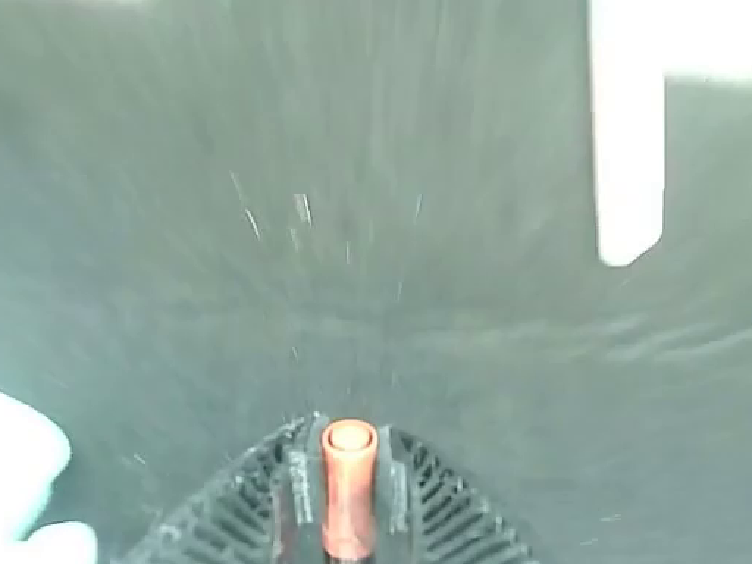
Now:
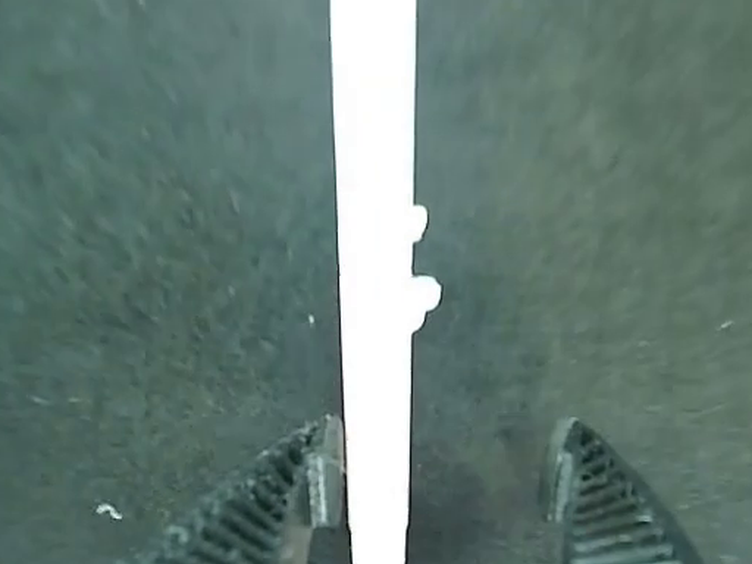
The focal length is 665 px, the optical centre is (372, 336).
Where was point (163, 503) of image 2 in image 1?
out of view
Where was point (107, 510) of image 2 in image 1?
out of view
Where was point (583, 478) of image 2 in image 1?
on the gripper
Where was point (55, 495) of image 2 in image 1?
out of view
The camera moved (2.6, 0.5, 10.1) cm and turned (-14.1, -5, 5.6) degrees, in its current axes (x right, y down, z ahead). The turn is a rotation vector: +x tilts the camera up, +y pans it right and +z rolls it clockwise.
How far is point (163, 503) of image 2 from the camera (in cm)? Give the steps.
In image 1: out of view, so can't triangulate
Depth by eye: about 16.6 cm
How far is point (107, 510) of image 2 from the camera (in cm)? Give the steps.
In image 1: out of view, so can't triangulate
Depth by eye: about 16.8 cm
